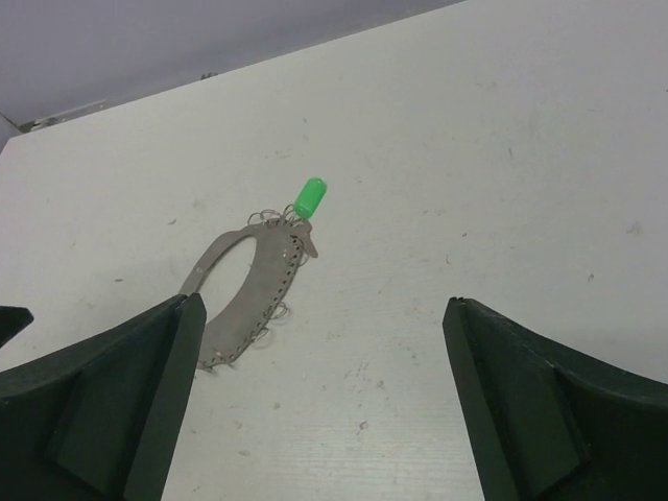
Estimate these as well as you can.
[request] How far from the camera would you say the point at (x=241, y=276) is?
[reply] 47.0 cm
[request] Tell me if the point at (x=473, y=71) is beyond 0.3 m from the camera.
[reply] yes
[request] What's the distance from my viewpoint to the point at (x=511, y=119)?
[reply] 45.6 cm
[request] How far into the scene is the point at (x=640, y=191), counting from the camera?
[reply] 37.0 cm
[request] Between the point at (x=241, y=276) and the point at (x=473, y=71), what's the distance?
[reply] 34.5 cm
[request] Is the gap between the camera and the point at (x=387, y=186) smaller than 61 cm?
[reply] yes
